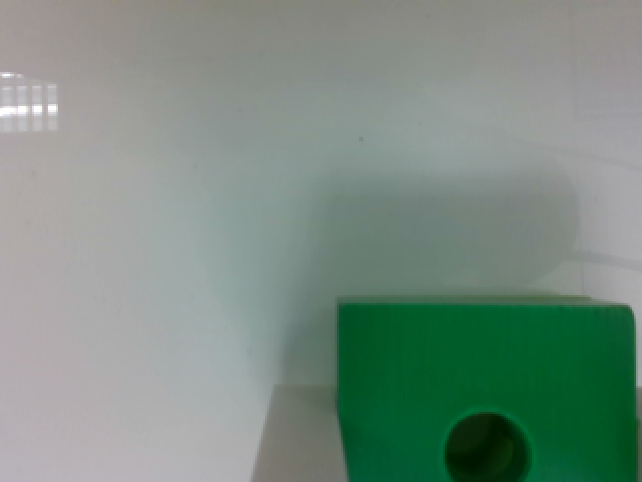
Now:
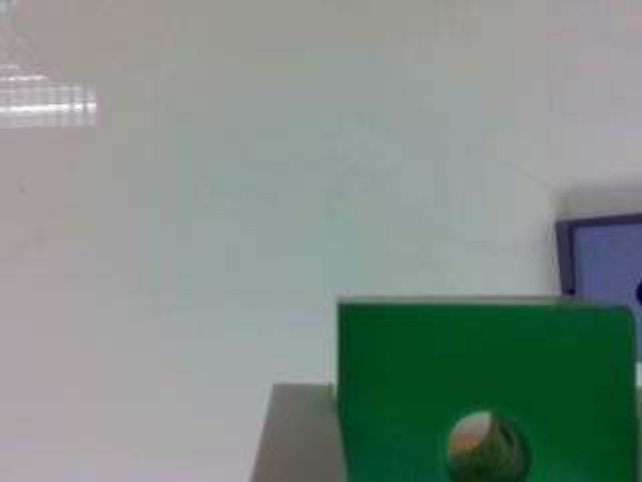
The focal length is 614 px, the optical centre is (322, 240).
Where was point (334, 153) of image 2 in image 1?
[343, 37]
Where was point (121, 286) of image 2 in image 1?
out of view
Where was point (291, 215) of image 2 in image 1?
[241, 190]
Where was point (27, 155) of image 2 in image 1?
out of view
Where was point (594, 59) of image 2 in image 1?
out of view
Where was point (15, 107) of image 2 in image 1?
out of view
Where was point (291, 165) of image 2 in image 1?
[241, 67]
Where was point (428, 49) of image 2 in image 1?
out of view
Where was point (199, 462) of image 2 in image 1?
out of view
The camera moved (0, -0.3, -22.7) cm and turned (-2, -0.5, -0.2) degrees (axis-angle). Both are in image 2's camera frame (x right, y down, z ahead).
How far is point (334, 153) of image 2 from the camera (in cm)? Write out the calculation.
In image 1: (343, 37)
Lens distortion: small
Without the rotation = (343, 37) rotated by (2, 0.5, 0.2) degrees = (349, 13)
Shift in y = 13 − 153 = -140 px
Pixels from centre = 13 − 240 = -227 px
Depth = (focal length × move down − pixels from centre × move ahead) ÷ shift = (614 × (-0.3) − (-227) × (-22.7)) ÷ (-140) = (-184.2 − 5152.9) ÷ (-140) = -5337.1 ÷ (-140) = 38.1 cm
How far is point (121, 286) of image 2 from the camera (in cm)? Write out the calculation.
In image 1: out of view, so can't triangulate
Estimated depth ≈ 38.6 cm
